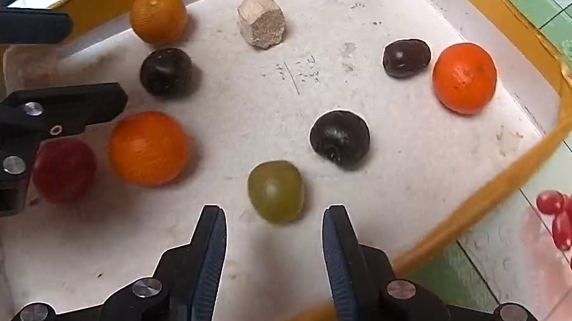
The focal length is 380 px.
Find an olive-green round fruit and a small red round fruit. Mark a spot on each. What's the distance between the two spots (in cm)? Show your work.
Olive-green round fruit: pixel (275, 187), depth ≈ 14.8 cm
Small red round fruit: pixel (65, 164), depth ≈ 15.1 cm
Gap across the image ≈ 9.3 cm
Depth gap = 15.1 - 14.8 = 0.3 cm
Distance = sqrt(gap across the image^2 + depth gap^2) = sqrt(9.3^2 + 0.3^2) = 9.3 cm
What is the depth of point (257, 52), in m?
0.206
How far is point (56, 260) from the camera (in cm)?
14.9
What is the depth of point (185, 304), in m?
0.075
